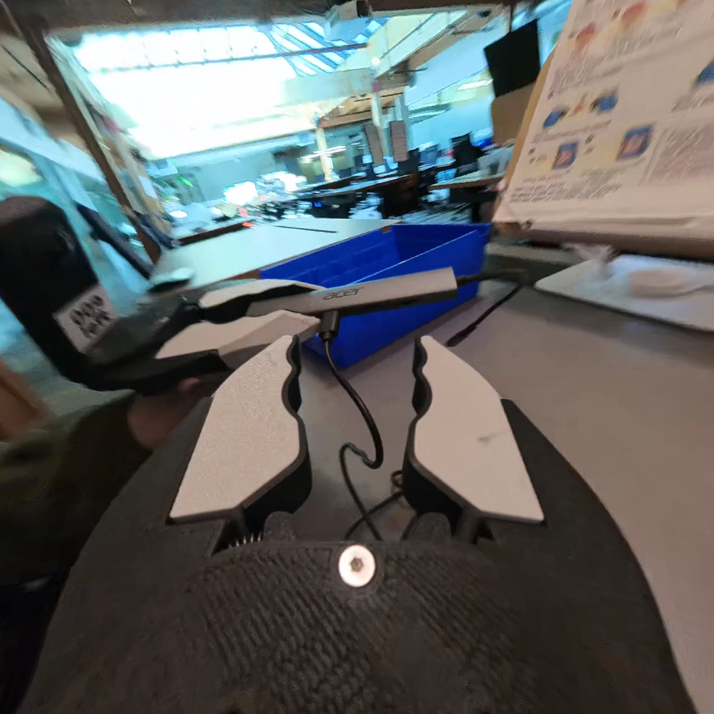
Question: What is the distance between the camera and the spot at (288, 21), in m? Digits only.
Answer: 4.118

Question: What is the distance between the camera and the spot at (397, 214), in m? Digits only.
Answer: 3.562

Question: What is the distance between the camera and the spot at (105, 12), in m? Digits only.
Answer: 3.391

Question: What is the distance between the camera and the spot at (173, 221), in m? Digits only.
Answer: 4.984

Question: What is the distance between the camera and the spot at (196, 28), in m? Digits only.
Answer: 3.852

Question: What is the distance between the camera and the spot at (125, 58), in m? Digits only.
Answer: 4.285

